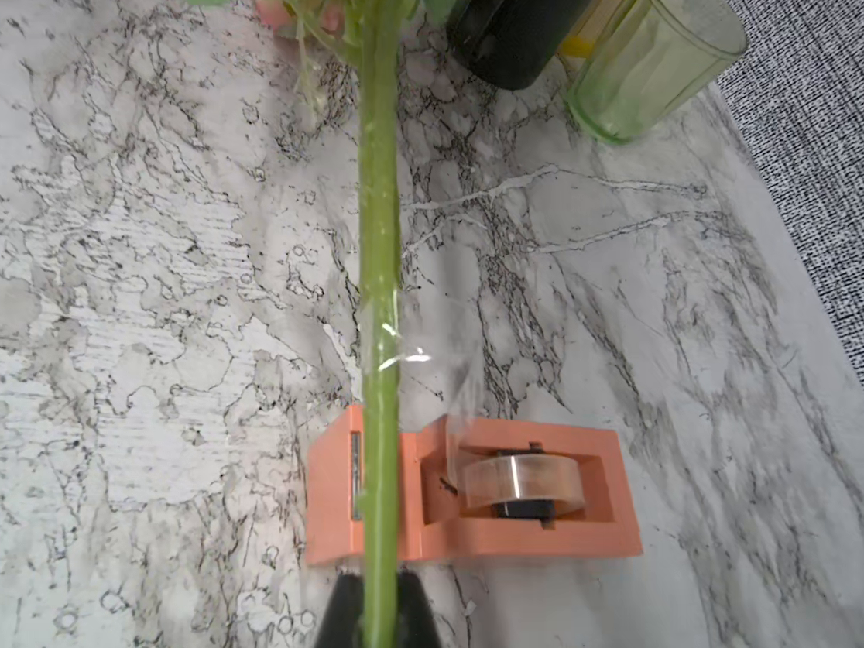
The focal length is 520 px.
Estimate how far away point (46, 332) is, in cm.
20.7
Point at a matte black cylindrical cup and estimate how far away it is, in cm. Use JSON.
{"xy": [508, 29], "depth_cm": 35.4}
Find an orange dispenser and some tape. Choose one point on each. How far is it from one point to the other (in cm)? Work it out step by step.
Orange dispenser: pixel (446, 529), depth ≈ 17.7 cm
Tape: pixel (518, 477), depth ≈ 18.2 cm
Difference across the image ≈ 3.0 cm
Depth difference = 18.2 − 17.7 = 0.5 cm
Straight-line distance = √(difference across the image² + depth difference²) = √(3.0² + 0.5²) = 3.0 cm
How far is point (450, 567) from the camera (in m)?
0.224
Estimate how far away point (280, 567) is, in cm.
20.1
